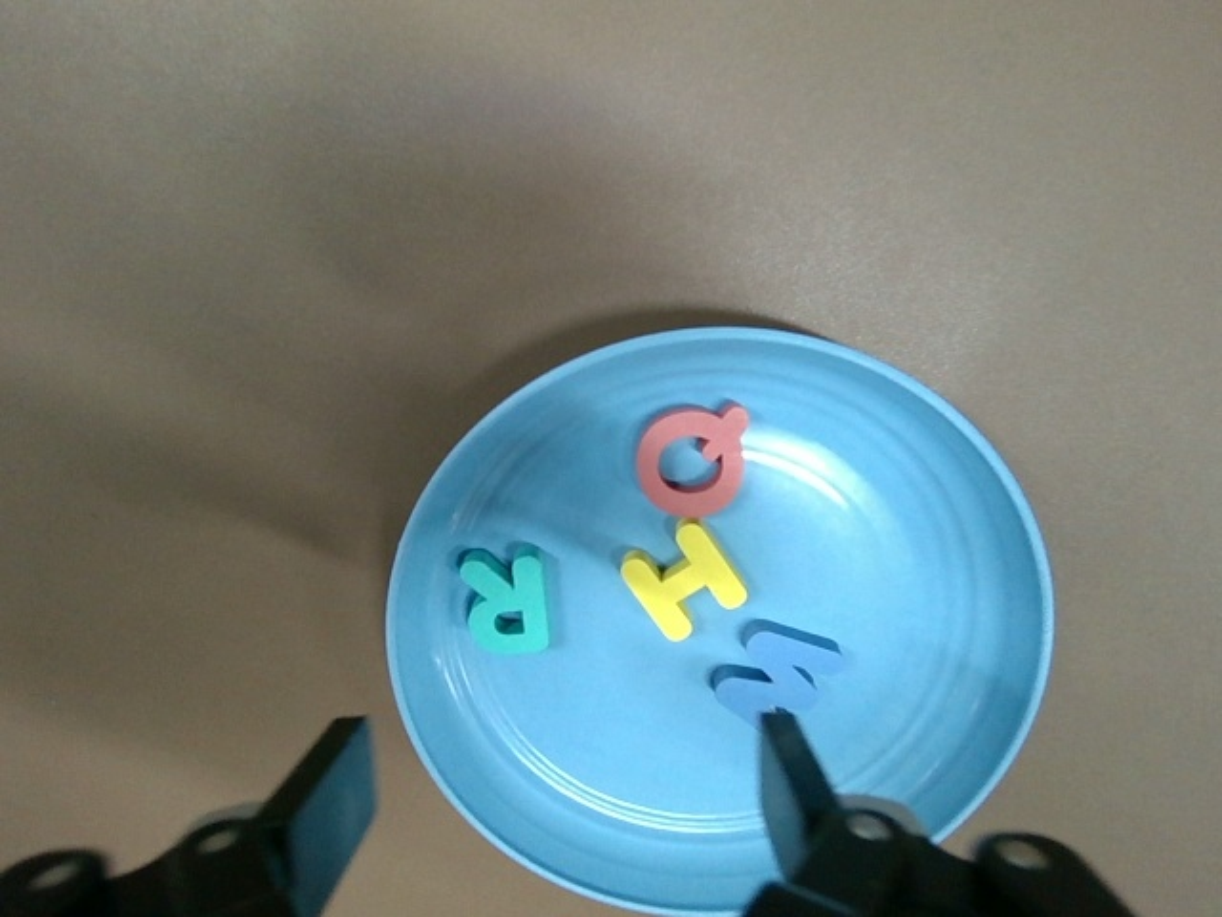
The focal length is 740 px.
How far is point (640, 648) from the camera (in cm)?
24.1
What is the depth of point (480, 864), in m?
0.274
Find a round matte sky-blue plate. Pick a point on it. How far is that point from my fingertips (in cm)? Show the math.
Where the fingertips would meet: at (566, 730), depth ≈ 16.4 cm
Round matte sky-blue plate: at (573, 803), depth ≈ 25.3 cm
Ahead = object depth - fingertip depth = 25.3 - 16.4 = 8.9 cm
Right of the fingertips ≈ -0.4 cm
Down from the fingertips ≈ 5.8 cm
Total distance = sqrt(ahead^2 + right^2 + down^2) = sqrt(8.9^2 + (-0.4)^2 + 5.8^2) = 10.6 cm
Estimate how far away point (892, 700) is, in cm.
23.9
